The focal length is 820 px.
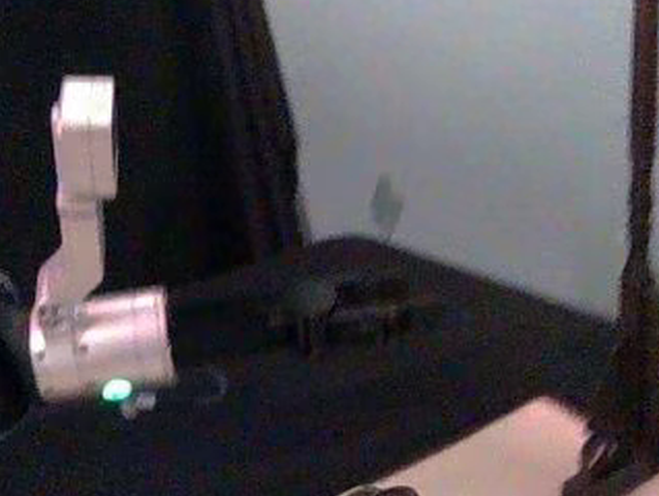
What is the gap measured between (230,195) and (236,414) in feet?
1.645

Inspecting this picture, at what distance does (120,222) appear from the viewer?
1.012 metres

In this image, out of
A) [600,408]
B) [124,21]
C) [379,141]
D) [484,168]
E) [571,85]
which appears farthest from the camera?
[124,21]

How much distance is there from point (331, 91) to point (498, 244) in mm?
299

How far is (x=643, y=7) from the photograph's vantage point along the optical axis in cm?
38.2

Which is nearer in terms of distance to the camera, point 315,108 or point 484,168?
point 484,168

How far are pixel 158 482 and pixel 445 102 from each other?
0.451 m

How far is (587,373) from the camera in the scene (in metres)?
0.608

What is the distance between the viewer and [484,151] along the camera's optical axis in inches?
30.32

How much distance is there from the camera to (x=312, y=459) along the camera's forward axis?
55.4cm

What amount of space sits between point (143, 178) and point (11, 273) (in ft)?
0.650

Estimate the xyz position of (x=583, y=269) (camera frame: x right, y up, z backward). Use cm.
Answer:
(21.7, -1.9, -70.1)

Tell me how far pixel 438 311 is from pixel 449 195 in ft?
1.322

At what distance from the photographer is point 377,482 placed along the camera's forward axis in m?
0.522

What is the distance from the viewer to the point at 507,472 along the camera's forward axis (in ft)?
1.668

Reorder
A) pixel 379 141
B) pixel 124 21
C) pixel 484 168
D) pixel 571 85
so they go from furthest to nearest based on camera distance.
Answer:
pixel 124 21, pixel 379 141, pixel 484 168, pixel 571 85

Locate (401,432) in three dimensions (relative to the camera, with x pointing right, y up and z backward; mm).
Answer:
(51, -131, -569)

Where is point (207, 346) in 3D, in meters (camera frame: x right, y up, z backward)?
(-0.067, -0.054, -0.442)

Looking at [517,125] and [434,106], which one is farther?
[434,106]

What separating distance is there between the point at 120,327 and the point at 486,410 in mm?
279

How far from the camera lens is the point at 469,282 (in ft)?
2.647

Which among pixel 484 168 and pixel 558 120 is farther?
pixel 484 168

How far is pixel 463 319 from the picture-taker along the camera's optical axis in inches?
28.79
